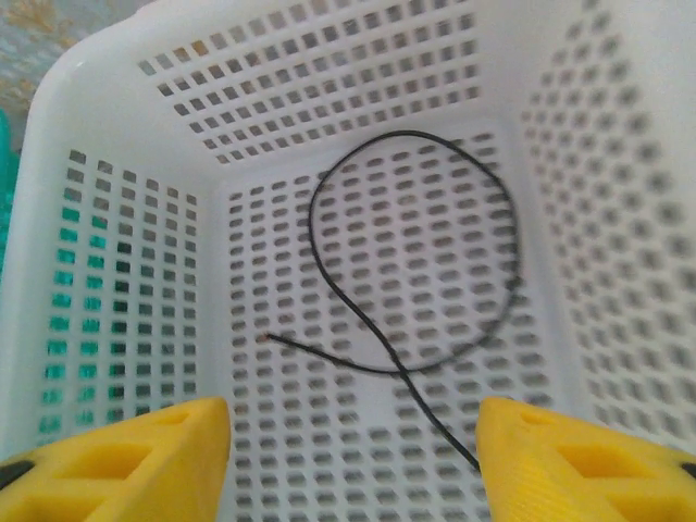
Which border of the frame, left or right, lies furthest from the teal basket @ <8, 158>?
right
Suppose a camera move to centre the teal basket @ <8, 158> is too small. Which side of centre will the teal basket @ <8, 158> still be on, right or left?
left
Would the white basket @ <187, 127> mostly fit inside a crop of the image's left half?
yes
